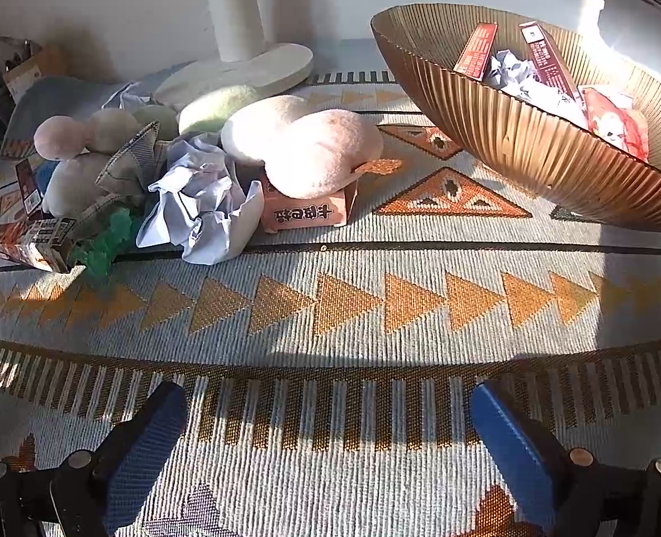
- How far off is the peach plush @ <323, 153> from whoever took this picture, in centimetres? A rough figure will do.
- Around 12 cm.
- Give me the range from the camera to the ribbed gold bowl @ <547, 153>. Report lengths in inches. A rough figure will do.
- That's 4 in.
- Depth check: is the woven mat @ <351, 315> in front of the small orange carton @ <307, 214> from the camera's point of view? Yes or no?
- Yes
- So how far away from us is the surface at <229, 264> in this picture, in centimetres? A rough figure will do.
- 15 cm.
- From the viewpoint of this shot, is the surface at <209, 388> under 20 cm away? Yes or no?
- Yes
